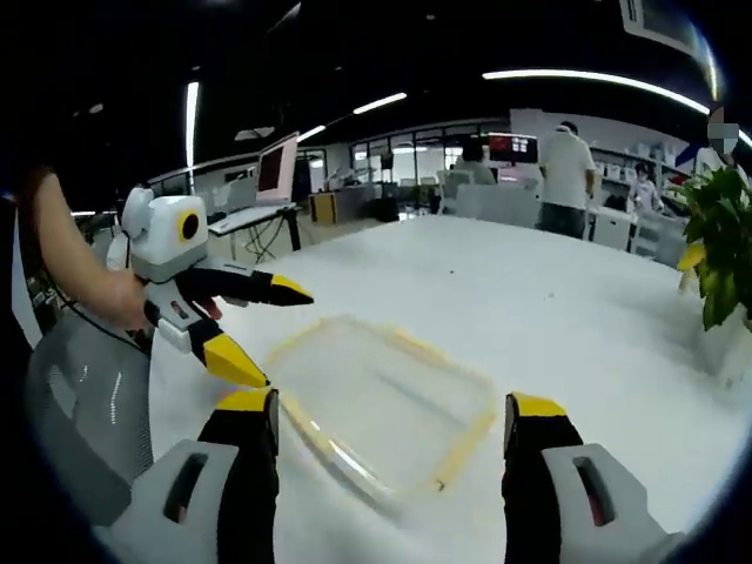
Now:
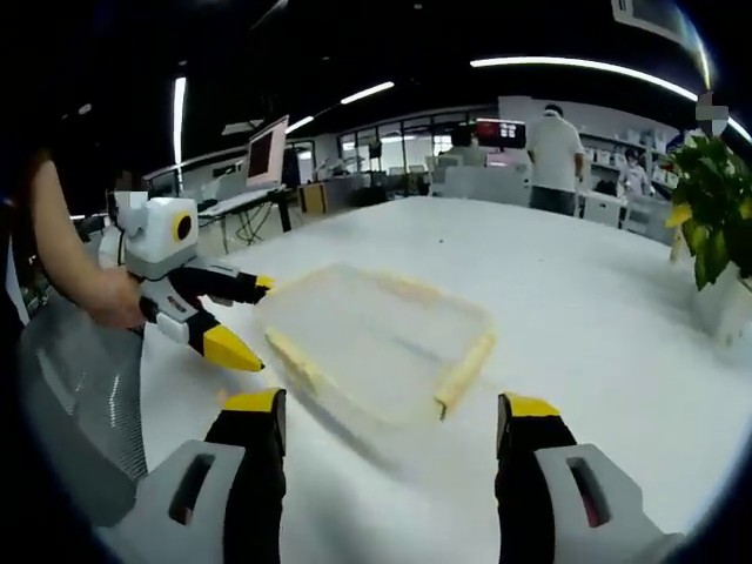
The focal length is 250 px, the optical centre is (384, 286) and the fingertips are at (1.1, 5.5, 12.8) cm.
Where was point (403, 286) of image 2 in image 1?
[410, 345]
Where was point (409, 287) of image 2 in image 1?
[416, 347]
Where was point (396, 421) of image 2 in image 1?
[400, 492]
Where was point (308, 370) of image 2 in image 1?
[319, 441]
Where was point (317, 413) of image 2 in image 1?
[326, 464]
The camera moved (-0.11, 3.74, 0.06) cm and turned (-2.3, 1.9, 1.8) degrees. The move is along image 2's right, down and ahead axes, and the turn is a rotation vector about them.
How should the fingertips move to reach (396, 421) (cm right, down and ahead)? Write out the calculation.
Match in image 1: (400, 492)
Lens distortion: too large to triangulate
Depth by eye ≈ 16.5 cm
Right of the camera ≈ 0.9 cm
Down from the camera ≈ 9.9 cm
From the fingertips = (right, down, depth) − fingertips = (0.9, 9.9, 16.5) − (1.1, 5.5, 12.8) = (-0.2, 4.4, 3.7) cm
Between the fingers? no
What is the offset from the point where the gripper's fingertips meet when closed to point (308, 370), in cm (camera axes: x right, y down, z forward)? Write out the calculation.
Match in image 1: (319, 441)
Lens distortion: too large to triangulate
Depth by eye ≈ 13.6 cm
Right of the camera ≈ -4.5 cm
Down from the camera ≈ 4.9 cm
From the fingertips = (right, down, depth) − fingertips = (-4.5, 4.9, 13.6) − (1.1, 5.5, 12.8) = (-5.6, -0.6, 0.8) cm
Between the fingers? no
